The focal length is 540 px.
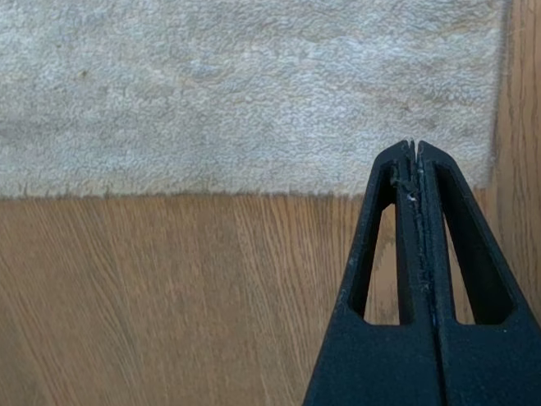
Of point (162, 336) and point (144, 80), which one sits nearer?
point (144, 80)

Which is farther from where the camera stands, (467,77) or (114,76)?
(114,76)

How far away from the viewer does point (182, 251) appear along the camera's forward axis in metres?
0.546

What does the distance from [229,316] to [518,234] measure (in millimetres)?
304

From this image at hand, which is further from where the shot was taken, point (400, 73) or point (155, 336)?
point (155, 336)

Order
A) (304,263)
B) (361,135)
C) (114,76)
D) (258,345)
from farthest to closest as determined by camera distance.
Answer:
(258,345) → (304,263) → (114,76) → (361,135)

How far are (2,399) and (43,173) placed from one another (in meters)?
0.325

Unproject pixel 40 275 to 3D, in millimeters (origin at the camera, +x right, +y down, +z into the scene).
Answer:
(-235, 76, 602)

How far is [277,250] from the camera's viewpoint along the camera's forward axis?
523mm

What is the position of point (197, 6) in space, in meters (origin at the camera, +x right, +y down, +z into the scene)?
(-0.056, -0.154, 0.428)

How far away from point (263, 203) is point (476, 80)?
0.222 meters

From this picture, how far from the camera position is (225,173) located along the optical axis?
1.589ft

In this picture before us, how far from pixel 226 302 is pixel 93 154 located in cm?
19.2

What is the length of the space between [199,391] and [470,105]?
17.18 inches

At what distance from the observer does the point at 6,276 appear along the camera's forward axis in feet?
2.014

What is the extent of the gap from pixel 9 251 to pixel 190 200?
0.695 ft

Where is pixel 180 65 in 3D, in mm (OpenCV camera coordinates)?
(-72, -113, 452)

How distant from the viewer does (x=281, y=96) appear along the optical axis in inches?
17.41

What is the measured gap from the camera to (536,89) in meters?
0.406

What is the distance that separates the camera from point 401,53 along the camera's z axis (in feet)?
1.320

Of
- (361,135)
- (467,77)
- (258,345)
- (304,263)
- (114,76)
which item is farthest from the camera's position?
(258,345)

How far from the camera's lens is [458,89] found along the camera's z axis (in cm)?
40.3

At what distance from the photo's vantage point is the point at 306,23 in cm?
41.3
